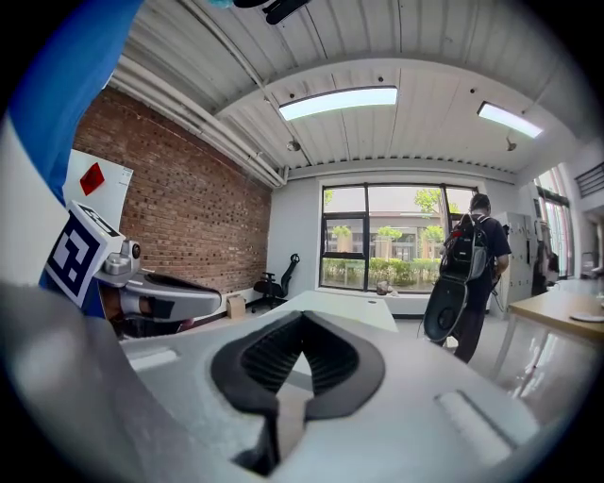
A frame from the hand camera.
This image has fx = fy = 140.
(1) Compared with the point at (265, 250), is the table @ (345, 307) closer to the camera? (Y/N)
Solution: Y
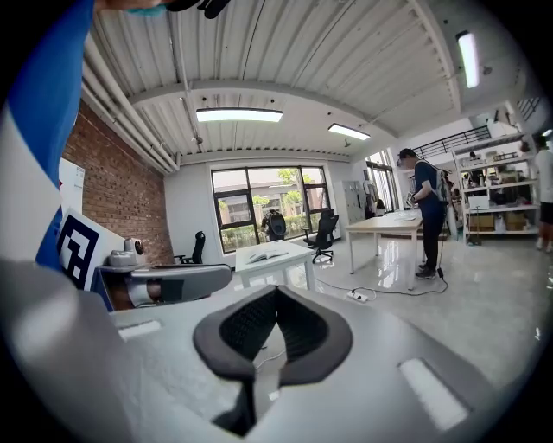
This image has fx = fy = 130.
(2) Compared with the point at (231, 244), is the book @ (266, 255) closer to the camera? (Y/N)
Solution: Y
